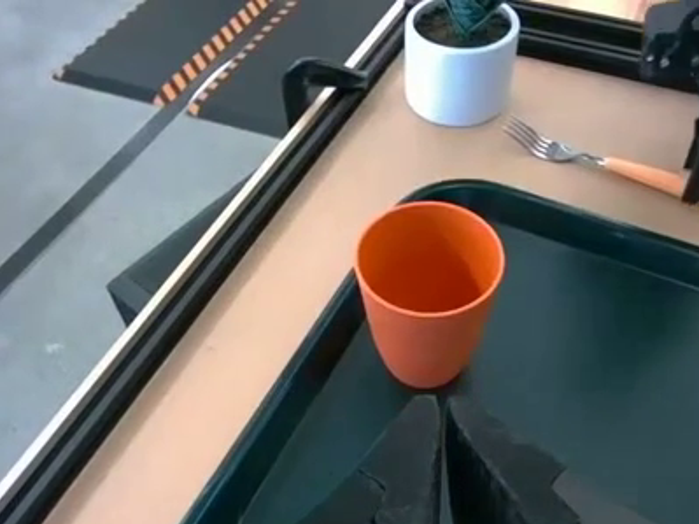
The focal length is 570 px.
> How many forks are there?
There is one fork.
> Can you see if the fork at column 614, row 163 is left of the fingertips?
No
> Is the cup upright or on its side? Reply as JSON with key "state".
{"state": "upright"}
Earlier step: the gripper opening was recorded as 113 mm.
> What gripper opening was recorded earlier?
113 mm
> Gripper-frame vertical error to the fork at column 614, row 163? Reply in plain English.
Go 0.017 metres up.
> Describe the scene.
An orange cup stands on a dark green tray on a tan tabletop, with dark gripper fingers at the bottom of the view. A fork with an orange handle and a plant in a white pot are on the table beyond the tray. Past the table's black edge is a grey floor with black mats that have orange striped edging.
